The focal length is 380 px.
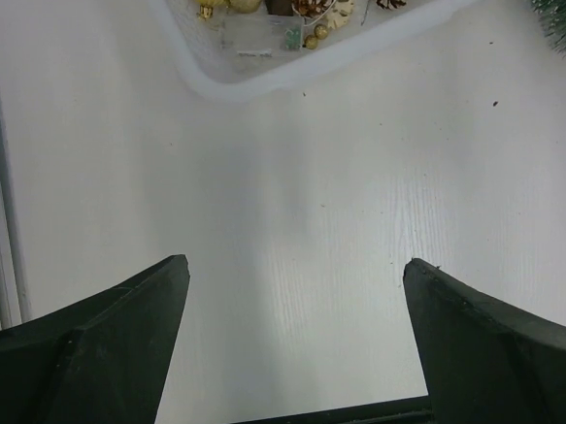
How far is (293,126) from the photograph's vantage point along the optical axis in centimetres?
37.7

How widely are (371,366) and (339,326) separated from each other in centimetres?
5.8

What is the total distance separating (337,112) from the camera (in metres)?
0.380

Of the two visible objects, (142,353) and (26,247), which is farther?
(26,247)

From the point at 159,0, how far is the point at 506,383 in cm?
39.9

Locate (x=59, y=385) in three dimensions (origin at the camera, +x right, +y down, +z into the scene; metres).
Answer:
(-0.042, 0.033, 0.071)

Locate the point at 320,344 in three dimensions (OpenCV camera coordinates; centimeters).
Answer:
(4.0, 13.9, 39.3)

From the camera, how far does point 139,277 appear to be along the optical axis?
0.119 meters

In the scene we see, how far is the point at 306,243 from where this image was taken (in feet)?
1.263

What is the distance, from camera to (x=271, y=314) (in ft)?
1.268

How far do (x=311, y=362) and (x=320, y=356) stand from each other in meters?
0.012

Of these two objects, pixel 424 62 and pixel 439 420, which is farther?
pixel 424 62

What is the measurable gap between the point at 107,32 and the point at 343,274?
0.325 meters

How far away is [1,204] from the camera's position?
36.4 cm

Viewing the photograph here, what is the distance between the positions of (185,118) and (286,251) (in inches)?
6.42

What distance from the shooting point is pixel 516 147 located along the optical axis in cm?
39.8

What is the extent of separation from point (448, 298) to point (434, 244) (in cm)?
31.5

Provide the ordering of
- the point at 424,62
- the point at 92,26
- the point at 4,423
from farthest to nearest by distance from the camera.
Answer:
the point at 424,62, the point at 92,26, the point at 4,423

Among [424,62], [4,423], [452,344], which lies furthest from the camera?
[424,62]

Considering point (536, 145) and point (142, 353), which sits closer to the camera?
point (142, 353)

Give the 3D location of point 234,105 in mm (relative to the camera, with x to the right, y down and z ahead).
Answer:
(-47, -103, 371)

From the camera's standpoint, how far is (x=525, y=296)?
40.9 cm

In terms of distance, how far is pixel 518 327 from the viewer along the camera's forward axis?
8.2cm
